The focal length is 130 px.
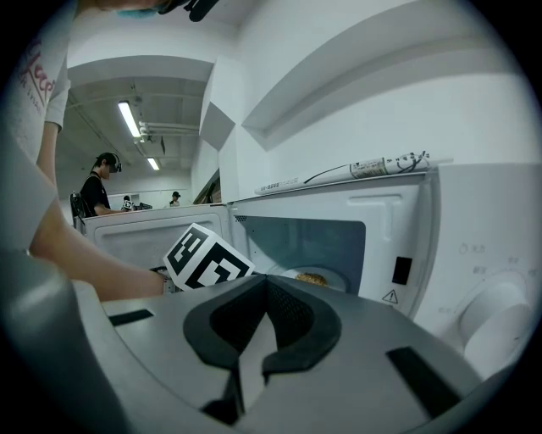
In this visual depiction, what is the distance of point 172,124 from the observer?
2.066 m

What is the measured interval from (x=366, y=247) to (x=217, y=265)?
0.140 m

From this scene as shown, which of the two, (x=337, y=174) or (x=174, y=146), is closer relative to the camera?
(x=337, y=174)

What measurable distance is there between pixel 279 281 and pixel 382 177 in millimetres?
113

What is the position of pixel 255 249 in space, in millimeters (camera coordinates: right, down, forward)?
(-45, 107, 377)

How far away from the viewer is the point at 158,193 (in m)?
4.227

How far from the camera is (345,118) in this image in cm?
35.4

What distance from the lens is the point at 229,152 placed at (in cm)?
75.8

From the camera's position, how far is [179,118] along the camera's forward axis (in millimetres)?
2222

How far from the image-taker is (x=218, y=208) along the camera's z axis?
297mm

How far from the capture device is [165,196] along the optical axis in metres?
4.379

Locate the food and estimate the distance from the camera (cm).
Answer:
(312, 279), 26.6 cm

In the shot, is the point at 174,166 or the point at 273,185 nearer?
the point at 273,185

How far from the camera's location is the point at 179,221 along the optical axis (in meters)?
0.245

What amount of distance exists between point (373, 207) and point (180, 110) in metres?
3.622

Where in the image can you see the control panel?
(500, 314)

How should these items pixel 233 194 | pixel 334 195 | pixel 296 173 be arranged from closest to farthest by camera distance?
pixel 334 195, pixel 296 173, pixel 233 194

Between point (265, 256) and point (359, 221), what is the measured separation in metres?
0.341

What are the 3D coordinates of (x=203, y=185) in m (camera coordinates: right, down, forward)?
(-1.252, -0.544, 2.220)
